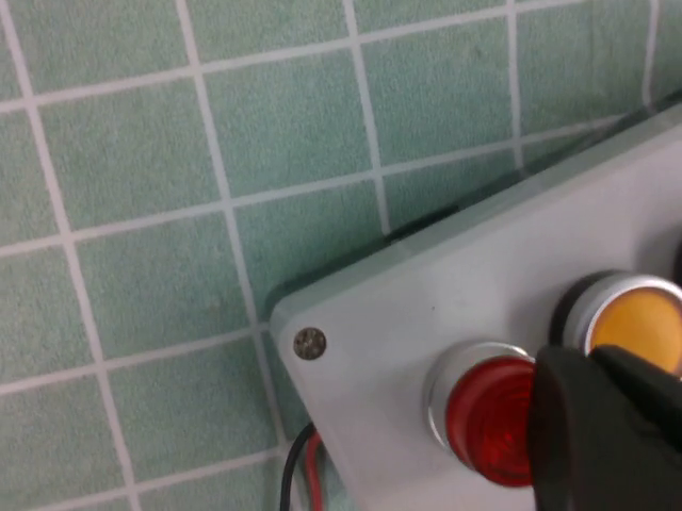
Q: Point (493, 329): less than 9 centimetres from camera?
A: no
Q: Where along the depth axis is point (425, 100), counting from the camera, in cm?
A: 20.1 centimetres
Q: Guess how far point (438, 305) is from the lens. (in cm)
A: 14.0 centimetres
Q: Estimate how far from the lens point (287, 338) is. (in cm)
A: 13.6 centimetres
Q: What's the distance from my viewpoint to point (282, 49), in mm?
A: 194 millimetres
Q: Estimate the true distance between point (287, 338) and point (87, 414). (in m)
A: 0.092 metres
